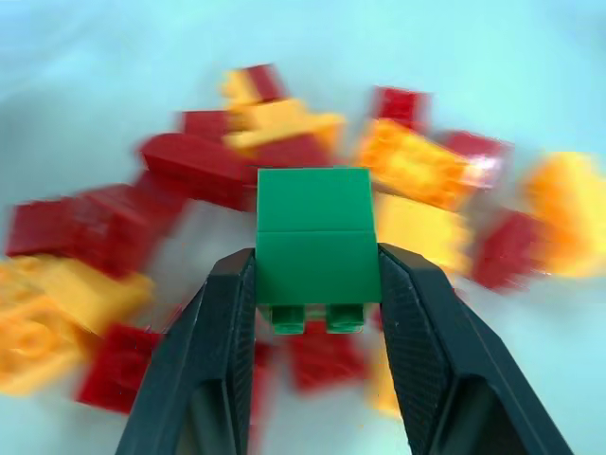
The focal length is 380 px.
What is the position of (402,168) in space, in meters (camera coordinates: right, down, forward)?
(0.052, -0.029, 0.185)

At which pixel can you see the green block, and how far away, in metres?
(317, 248), 0.096 metres

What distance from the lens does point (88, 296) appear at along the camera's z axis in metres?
0.140

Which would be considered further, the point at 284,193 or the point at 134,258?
the point at 134,258

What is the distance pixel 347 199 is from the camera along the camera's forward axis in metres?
0.101

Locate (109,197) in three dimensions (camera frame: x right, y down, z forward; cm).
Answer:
(-8.0, -1.3, 15.7)

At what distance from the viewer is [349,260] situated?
0.310 feet

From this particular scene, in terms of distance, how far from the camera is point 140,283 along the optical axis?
0.155m

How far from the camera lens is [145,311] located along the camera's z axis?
0.163 meters

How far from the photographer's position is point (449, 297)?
0.070 metres

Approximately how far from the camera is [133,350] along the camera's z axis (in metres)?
0.135

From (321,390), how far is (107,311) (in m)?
0.087

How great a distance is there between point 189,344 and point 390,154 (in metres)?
0.151

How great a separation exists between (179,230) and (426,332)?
0.141 m

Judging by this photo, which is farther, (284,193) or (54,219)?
(54,219)

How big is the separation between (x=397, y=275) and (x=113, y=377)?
109 millimetres

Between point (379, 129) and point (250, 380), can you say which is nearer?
point (250, 380)

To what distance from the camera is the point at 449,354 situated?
6.0cm
